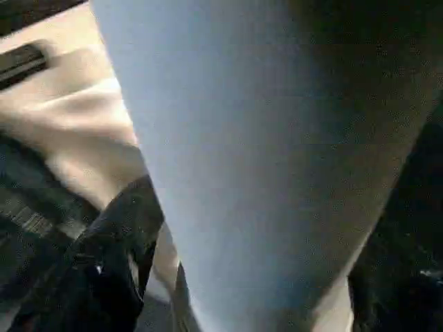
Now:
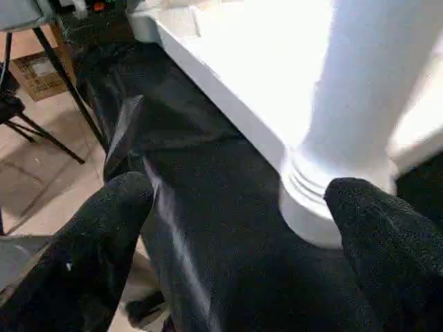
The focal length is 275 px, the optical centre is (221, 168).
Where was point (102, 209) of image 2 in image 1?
on the gripper
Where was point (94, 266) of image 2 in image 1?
on the gripper
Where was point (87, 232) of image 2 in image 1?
on the gripper
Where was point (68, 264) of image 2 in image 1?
on the gripper
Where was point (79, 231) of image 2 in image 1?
on the gripper
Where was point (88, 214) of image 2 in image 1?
on the gripper
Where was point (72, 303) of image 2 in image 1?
on the gripper
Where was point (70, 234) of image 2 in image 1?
on the gripper
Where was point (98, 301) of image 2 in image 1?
on the gripper
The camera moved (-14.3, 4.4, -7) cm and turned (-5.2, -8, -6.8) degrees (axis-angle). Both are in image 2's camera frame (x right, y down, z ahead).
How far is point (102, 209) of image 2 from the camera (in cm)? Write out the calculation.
Same point in image 1: it moves with the camera, so can't triangulate
Depth by eye ≈ 7.6 cm
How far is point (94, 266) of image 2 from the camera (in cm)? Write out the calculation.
Same point in image 1: it moves with the camera, so can't triangulate
Depth by eye ≈ 6.7 cm
